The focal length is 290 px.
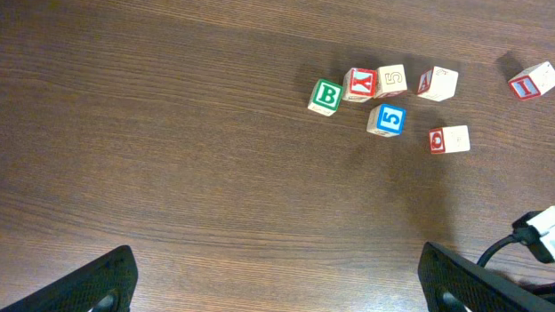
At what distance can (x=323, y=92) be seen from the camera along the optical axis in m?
0.325

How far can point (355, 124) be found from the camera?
357mm

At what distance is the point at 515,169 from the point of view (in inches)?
14.40

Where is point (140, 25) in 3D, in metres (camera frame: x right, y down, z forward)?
(-0.165, -0.158, 0.349)

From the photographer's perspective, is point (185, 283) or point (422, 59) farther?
point (422, 59)

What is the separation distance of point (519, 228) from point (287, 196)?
0.231 m

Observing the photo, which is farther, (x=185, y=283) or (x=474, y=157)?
(x=474, y=157)

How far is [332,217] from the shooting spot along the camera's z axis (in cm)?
35.0

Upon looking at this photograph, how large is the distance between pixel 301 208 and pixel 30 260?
1.040ft

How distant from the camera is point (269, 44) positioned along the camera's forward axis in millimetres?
356

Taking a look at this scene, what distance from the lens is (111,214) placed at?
1.101 ft

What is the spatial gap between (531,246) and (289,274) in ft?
0.788

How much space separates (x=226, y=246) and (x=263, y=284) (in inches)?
2.47

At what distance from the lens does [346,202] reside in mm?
351

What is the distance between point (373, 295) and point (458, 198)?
16.2cm

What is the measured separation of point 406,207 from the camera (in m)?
0.355

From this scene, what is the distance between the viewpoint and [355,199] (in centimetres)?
35.2

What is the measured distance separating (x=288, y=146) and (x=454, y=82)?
208 mm

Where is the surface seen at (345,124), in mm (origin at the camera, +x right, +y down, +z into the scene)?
(84, -39, 356)

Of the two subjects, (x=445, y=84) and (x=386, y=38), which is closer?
(x=445, y=84)

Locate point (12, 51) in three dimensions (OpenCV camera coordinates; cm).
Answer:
(-31.1, -12.3, 34.0)
